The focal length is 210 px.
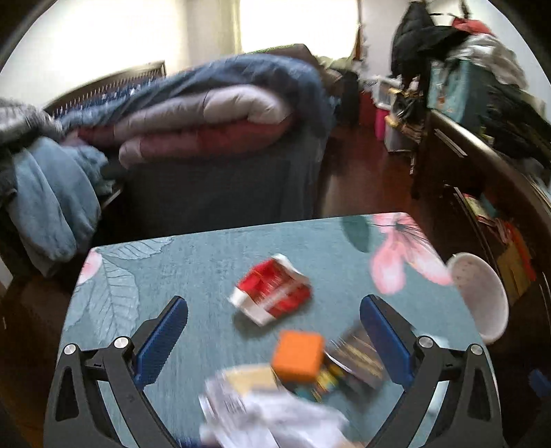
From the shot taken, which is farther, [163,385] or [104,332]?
[104,332]

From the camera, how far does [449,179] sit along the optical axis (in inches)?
29.15

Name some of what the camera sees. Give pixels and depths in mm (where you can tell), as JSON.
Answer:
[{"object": "red wrapper", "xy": [272, 294], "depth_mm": 196}, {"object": "orange box", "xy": [298, 357], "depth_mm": 139}, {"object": "bin", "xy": [480, 293]}]

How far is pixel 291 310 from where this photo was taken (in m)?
0.210

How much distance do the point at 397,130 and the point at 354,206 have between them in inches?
43.06

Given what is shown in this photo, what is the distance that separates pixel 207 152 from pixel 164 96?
0.733ft

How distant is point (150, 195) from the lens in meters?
0.610

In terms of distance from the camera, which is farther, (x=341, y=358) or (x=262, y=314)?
(x=262, y=314)

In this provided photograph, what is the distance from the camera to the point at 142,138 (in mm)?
499

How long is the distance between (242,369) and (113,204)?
68.0 cm

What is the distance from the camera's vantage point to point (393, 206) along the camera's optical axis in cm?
119.9

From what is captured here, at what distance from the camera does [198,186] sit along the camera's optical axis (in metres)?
0.538

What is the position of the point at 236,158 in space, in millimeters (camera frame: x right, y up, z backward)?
(-89, 152, -471)

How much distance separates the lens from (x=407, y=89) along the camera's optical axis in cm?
122.0

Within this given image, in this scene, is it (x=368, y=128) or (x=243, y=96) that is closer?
(x=243, y=96)

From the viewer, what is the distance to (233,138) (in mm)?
431

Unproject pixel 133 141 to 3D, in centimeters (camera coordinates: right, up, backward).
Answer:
(-43.5, 26.2, -51.0)

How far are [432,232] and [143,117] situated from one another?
1316 mm
